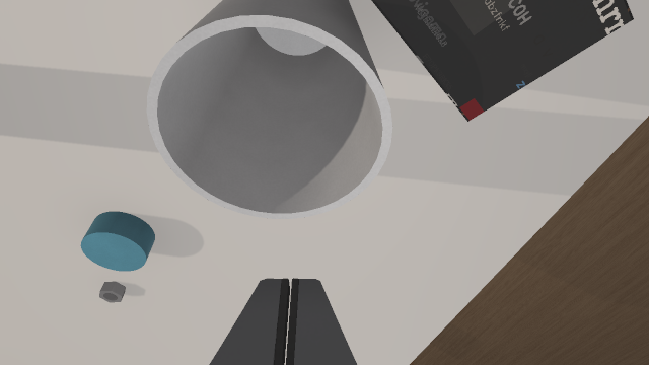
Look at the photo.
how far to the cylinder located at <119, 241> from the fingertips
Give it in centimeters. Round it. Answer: 24 cm
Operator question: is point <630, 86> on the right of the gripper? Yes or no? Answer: yes
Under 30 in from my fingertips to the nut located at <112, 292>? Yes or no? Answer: yes
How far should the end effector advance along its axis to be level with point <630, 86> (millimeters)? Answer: 147 mm
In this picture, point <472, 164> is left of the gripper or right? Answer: right
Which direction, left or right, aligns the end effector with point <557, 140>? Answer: right
